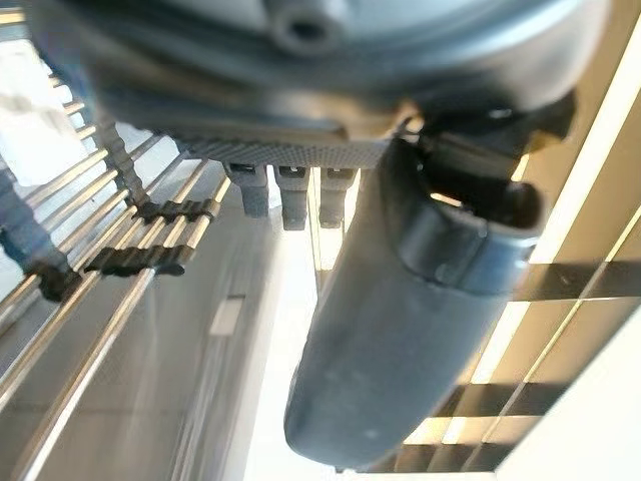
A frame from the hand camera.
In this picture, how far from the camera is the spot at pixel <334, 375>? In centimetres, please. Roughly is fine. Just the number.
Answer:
7
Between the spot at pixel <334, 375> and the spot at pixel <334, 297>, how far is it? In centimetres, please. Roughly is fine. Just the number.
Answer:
2
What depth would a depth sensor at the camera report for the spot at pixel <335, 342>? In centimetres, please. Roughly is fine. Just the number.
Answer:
7
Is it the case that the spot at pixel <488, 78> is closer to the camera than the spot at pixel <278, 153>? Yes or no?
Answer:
yes
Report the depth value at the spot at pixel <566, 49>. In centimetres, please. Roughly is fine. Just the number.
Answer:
4
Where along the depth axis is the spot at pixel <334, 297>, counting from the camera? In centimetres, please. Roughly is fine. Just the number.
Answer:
7
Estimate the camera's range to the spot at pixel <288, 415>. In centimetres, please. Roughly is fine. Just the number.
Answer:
9
